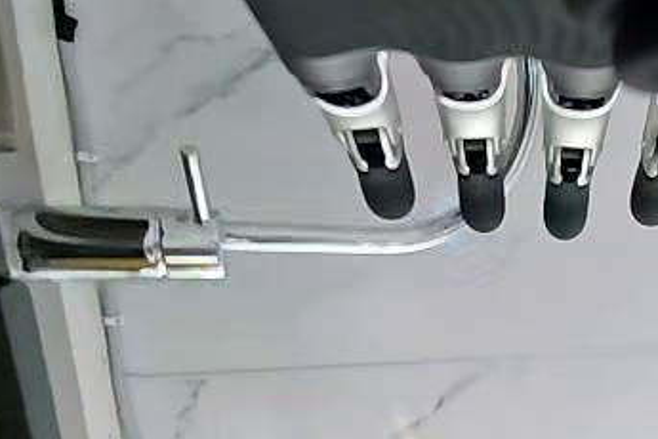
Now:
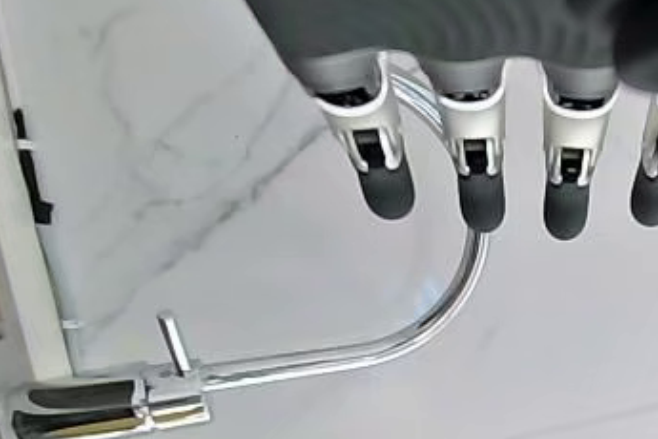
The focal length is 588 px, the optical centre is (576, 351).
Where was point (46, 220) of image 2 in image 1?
[69, 37]
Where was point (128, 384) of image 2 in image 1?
[142, 224]
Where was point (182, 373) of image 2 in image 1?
[200, 220]
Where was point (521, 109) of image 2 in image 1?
hidden
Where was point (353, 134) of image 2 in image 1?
on the gripper
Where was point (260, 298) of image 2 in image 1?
[285, 164]
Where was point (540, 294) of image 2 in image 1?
hidden
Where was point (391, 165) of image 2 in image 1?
on the gripper
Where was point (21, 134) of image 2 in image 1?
out of view
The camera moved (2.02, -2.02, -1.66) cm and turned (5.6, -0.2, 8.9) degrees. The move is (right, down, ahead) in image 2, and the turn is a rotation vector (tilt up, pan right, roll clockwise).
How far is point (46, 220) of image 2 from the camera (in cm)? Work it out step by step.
Match in image 1: (69, 37)
Lens distortion: small
With the camera's turn undone = (69, 37) rotated by (-5.6, 0.2, -8.9) degrees = (56, 185)
Parallax in y = 185 - 220 = -35 px
Pixels from centre = 185 - 351 = -166 px
Depth = (focal length * move down - pixels from centre * move ahead) / parallax = (588 * (-2.02) - (-166) * (-1.66)) / (-35) = (-1187.76 - 275.56) / (-35) = -1463.32 / (-35) = 41.8 cm
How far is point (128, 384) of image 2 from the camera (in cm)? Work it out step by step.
Match in image 1: (142, 224)
Lens distortion: small
With the camera's turn undone = (142, 224) rotated by (-5.6, 0.2, -8.9) degrees = (140, 350)
Parallax in y = 350 - 384 = -34 px
Pixels from centre = 350 - 351 = -1 px
Depth = (focal length * move down - pixels from centre * move ahead) / parallax = (588 * (-2.02) - (-1) * (-1.66)) / (-34) = (-1187.76 - 1.66) / (-34) = -1189.42 / (-34) = 35.0 cm
